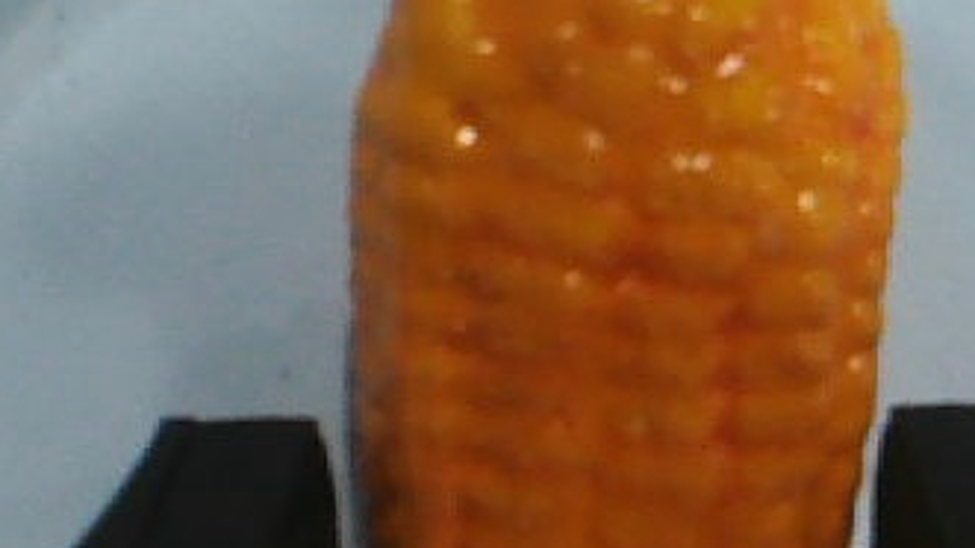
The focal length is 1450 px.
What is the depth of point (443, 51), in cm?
10.5
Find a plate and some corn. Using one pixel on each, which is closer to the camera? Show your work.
Plate: at (36, 222), depth: about 14.9 cm
Corn: at (631, 119), depth: about 10.3 cm
Depths: 10.3 < 14.9
Closer to the camera: corn
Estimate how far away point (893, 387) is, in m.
0.152
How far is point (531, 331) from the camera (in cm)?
10.4
